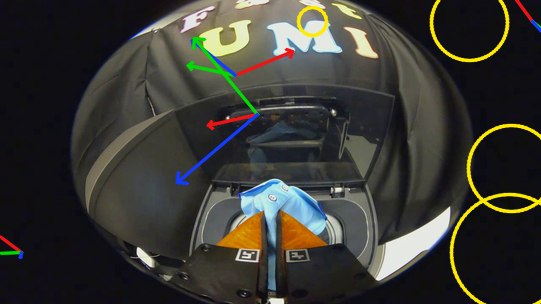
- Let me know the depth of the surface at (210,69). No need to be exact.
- 57cm.
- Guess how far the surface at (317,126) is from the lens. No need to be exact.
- 19cm.
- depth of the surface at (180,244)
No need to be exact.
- 19cm.
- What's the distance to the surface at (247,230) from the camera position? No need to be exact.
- 10cm.
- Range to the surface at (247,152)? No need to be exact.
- 25cm.
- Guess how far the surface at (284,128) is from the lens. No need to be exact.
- 20cm.
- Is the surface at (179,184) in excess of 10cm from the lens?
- Yep.
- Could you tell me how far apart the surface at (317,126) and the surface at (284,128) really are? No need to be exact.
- 5cm.
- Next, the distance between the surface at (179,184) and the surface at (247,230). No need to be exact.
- 22cm.
